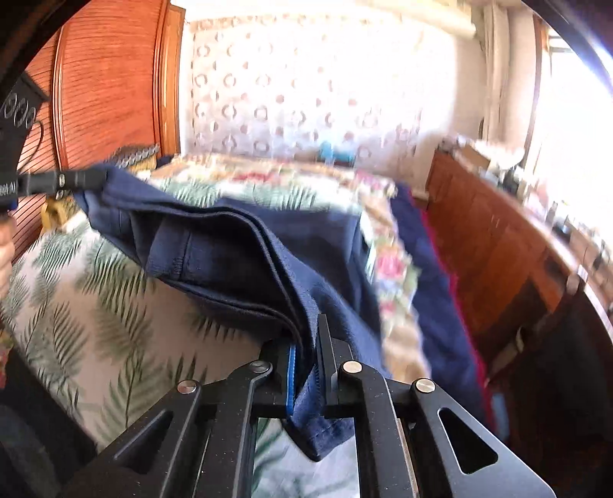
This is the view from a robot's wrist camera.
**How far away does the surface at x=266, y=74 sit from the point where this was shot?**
1.499m

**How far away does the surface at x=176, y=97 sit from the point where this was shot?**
1.610m

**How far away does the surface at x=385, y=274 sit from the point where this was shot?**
0.655m

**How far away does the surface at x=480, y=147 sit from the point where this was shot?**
1.179m

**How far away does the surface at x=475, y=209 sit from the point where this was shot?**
1.128m

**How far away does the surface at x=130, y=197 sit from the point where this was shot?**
0.112m

